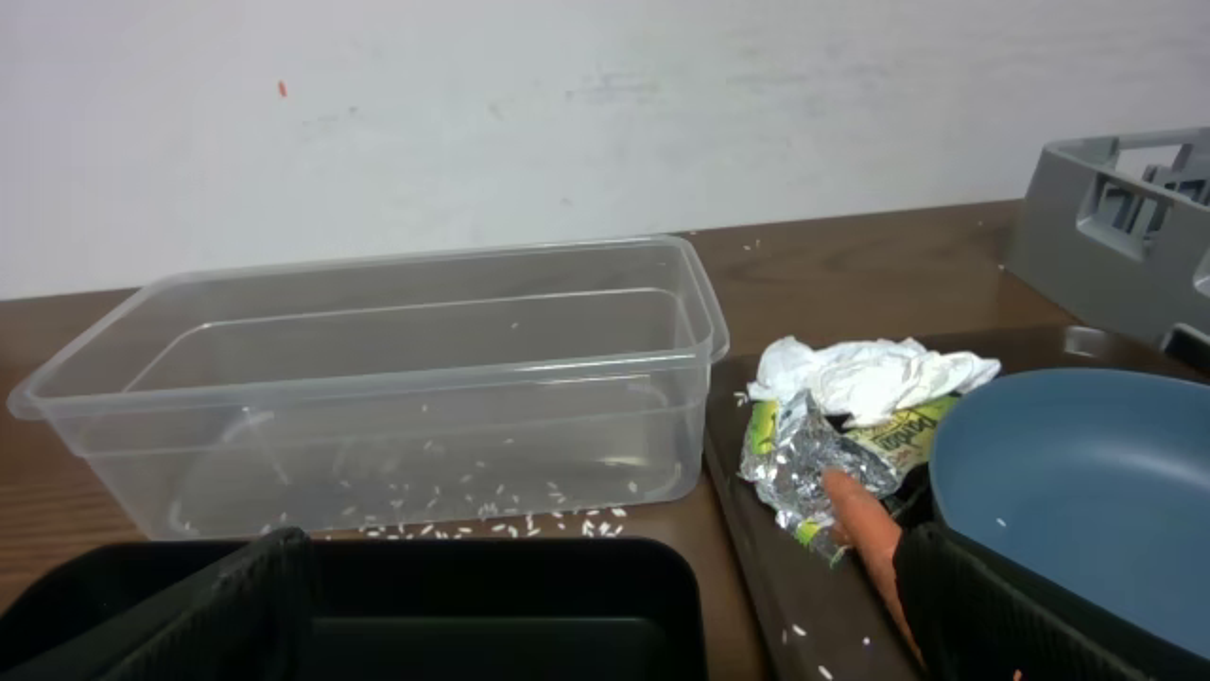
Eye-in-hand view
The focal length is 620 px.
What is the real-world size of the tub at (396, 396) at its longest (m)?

0.298 meters

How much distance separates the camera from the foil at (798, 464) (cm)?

30.6 centimeters

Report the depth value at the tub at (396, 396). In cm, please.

26.5 centimeters

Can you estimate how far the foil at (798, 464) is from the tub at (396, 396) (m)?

0.195 meters

